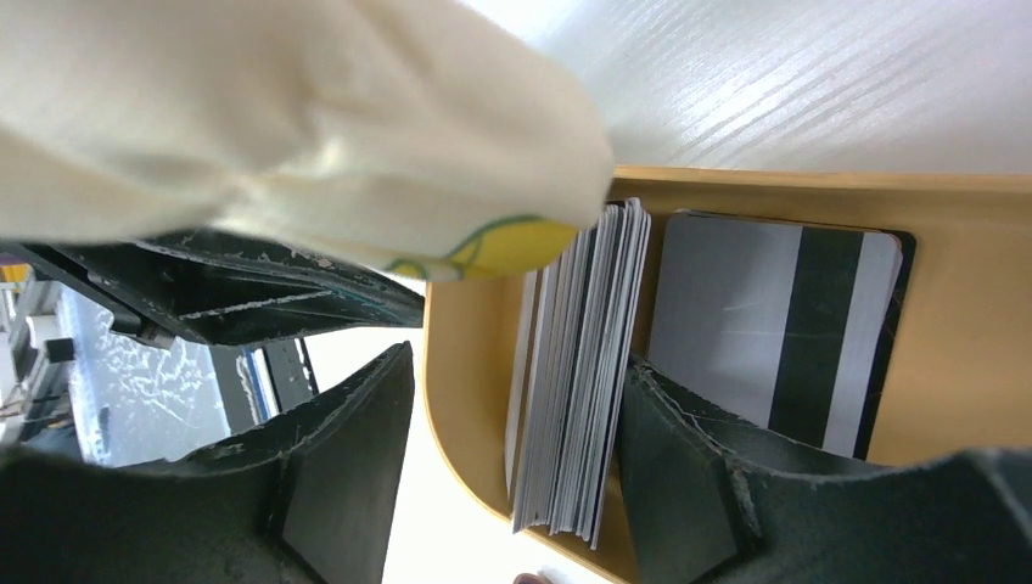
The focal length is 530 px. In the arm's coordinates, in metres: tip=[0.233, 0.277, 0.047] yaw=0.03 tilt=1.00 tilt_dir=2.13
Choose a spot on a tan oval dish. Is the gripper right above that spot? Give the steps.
Tan oval dish: pixel (852, 184)
Where the gripper would land: (579, 336)
Offset right in the image ≈ 0.081 m
Offset up in the image ≈ 0.042 m
Image right, in the arm's axes = (cos(yaw), sin(yaw)) = (cos(0.03), sin(0.03)) = (1.000, 0.030)
Image up, in the arm's axes = (-sin(yaw), cos(yaw)) = (-0.030, 1.000)
Move = offset right × image right + offset up × image up = 0.081 × (1.000, 0.030) + 0.042 × (-0.030, 1.000) = (0.080, 0.044) m
Goal = tip + move = (0.233, 0.277) + (0.080, 0.044) = (0.313, 0.321) m
Length of the move = √(0.080² + 0.044²) = 0.091 m
Lined up (within 0.02 m)? 0.091 ≥ 0.02, so no
